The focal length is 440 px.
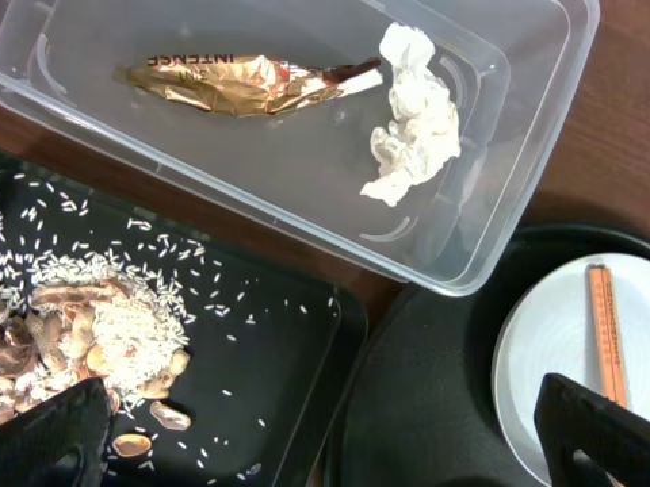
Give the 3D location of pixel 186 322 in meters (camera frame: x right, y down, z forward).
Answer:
(-0.095, 0.054, 0.301)

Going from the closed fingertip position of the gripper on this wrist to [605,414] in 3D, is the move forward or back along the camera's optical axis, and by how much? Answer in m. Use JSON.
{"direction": "back", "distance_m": 0.022}

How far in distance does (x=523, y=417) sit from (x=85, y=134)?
0.38 metres

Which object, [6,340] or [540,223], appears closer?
[6,340]

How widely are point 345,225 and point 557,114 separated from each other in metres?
0.15

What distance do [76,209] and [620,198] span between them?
16.33 inches

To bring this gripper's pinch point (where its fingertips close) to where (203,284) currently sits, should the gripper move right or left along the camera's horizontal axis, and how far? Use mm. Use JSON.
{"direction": "left", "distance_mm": 83}

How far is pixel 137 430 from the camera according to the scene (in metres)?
0.30

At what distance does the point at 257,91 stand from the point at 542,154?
0.571 ft

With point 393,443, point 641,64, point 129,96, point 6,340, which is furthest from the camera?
point 641,64

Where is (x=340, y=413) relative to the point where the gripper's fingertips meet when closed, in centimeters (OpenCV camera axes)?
(1.1, 8.7, 21.7)

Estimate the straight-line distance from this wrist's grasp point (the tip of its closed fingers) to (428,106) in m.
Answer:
0.22

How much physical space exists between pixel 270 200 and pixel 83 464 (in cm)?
23.6

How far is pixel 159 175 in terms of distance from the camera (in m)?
0.30

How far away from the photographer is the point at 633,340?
35.3 centimetres

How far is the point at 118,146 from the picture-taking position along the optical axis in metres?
0.30

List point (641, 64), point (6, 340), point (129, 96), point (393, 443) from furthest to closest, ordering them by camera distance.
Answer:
point (641, 64) > point (393, 443) > point (129, 96) > point (6, 340)

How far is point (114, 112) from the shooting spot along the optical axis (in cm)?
29.4

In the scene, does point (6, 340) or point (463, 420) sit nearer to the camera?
point (6, 340)

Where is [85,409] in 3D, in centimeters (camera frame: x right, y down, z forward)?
(-4.7, 3.2, 8.6)

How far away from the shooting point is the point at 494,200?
248 mm

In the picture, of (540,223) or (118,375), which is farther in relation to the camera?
(540,223)

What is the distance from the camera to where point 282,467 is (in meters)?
0.31

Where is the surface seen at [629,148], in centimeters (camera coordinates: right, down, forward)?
(25.2, -7.9, 36.0)

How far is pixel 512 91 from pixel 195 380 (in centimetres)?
30.1

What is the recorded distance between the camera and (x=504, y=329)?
322 millimetres

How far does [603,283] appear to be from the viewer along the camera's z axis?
341 mm
